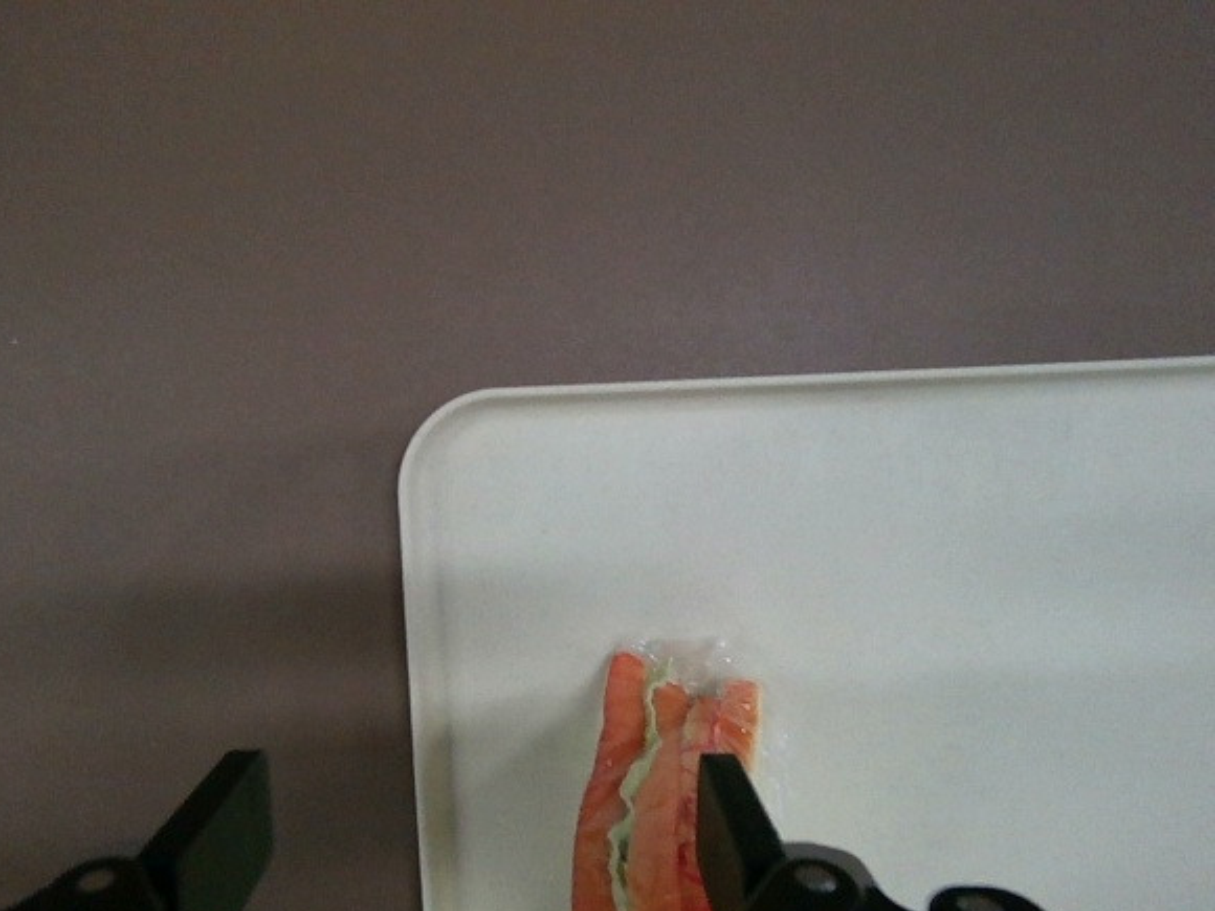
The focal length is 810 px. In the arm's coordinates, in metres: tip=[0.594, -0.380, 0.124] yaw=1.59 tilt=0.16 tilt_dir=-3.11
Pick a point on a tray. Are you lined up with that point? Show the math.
Tray: at (922, 526)
Spot straight below the gripper: (514, 660)
Gap right in the image ≈ 0.144 m
Gap up in the image ≈ 0.045 m
Image right, in the arm's axes = (cos(yaw), sin(yaw)) = (cos(1.59), sin(1.59)) = (-0.019, 1.000)
Image up, in the arm's axes = (-sin(yaw), cos(yaw)) = (-1.000, -0.019)
Move = gap right · image right + gap up · image up = 0.144 · (-0.019, 1.000) + 0.045 · (-1.000, -0.019) = (-0.048, 0.143) m
New position = tip + move = (0.594, -0.380) + (-0.048, 0.143) = (0.546, -0.237) m
Distance to move = √((-0.048)² + 0.143²) = 0.151 m
Lined up (within 0.02 m)? 0.151 ≥ 0.02, so no
